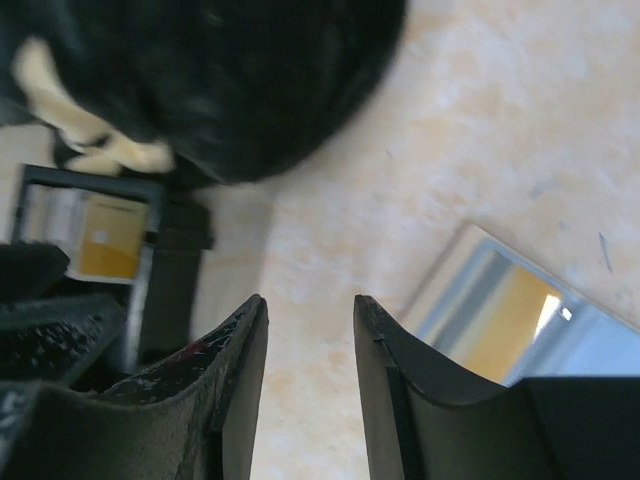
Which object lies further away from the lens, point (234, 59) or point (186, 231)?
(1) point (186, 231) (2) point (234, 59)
(1)
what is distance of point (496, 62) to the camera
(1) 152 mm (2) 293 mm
(2)
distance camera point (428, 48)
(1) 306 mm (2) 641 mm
(1)
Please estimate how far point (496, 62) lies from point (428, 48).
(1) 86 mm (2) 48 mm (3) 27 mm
(2)
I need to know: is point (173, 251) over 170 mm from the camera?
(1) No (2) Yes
(2)
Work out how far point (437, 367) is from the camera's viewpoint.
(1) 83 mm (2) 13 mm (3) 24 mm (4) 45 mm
(1)
